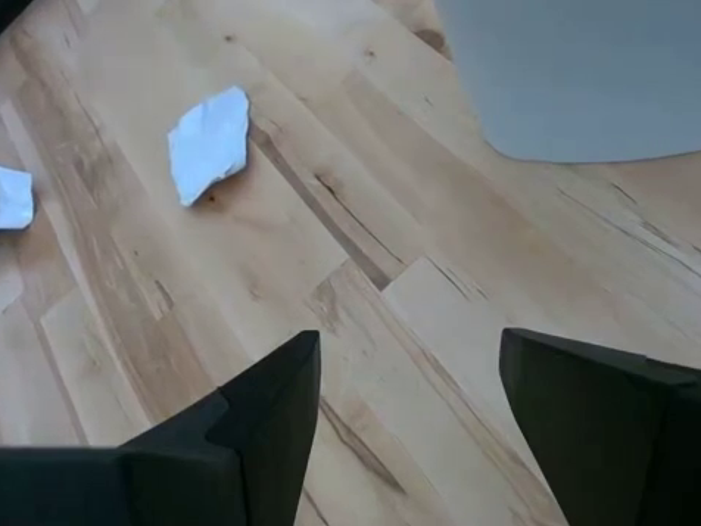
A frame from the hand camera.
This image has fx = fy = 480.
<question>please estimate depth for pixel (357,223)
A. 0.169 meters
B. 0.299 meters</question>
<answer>B</answer>
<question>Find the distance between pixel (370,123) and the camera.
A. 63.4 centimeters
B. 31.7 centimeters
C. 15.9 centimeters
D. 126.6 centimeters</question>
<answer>B</answer>
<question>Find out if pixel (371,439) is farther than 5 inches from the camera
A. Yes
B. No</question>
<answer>A</answer>
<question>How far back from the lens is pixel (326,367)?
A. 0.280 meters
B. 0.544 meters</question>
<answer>A</answer>
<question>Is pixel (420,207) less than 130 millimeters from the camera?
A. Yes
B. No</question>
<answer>B</answer>
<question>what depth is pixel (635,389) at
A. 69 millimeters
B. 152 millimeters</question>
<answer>A</answer>
